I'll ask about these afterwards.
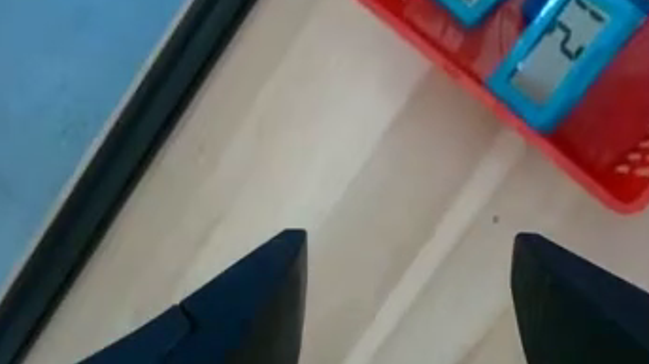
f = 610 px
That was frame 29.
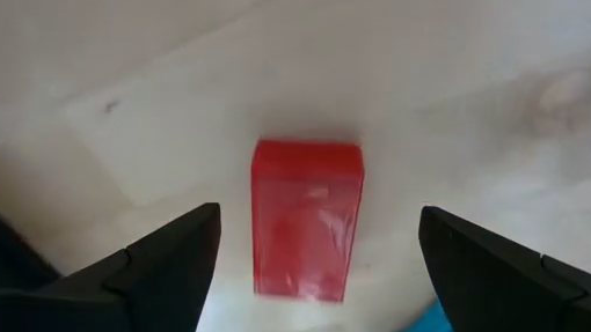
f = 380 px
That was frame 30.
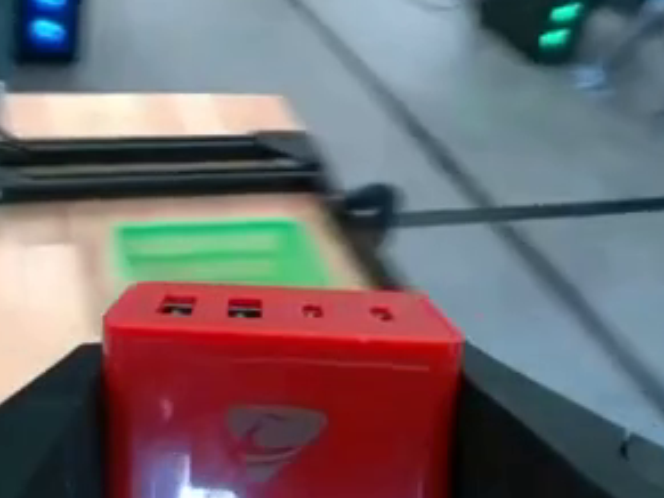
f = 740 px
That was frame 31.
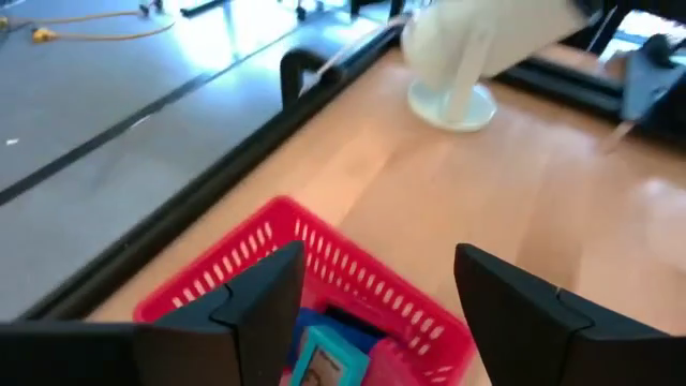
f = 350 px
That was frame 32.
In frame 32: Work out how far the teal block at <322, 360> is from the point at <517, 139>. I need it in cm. 32.3 centimetres.
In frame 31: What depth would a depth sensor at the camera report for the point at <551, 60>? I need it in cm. 359.2 centimetres.
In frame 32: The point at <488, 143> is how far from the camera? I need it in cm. 37.9 centimetres.
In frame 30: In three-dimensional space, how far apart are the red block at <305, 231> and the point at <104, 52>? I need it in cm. 8.3 centimetres.
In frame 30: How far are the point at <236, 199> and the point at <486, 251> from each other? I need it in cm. 8.7 centimetres.
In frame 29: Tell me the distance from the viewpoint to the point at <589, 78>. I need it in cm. 24.5 centimetres.
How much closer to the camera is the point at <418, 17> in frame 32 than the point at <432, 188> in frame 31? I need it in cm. 212.6 centimetres.
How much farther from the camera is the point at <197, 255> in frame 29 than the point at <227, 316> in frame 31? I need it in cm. 23.2 centimetres.
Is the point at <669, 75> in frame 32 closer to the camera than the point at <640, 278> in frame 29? Nope.
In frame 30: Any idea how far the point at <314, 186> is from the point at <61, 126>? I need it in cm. 8.9 centimetres.
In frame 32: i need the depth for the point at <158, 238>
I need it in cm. 26.1 centimetres.
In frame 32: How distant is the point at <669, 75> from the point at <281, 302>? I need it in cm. 60.4 centimetres.
